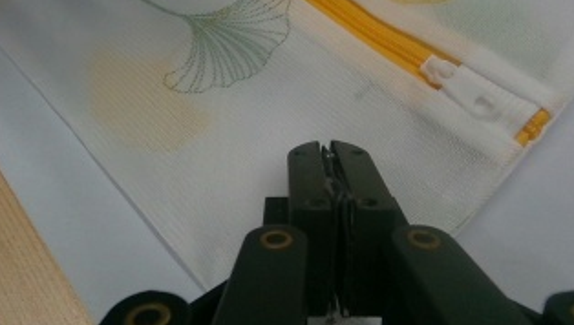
**Question:** Which sits further from the lens, the spot at [55, 4] or the spot at [53, 148]?
A: the spot at [55, 4] B: the spot at [53, 148]
**Answer:** A

**Question:** Depth of the spot at [293, 35] from the viewer?
A: 9.0 inches B: 5.2 inches
**Answer:** B

**Question:** I want to know how far the spot at [401, 152] is from the camera.
A: 10.9 inches B: 16.9 inches C: 7.0 inches D: 4.5 inches
**Answer:** D

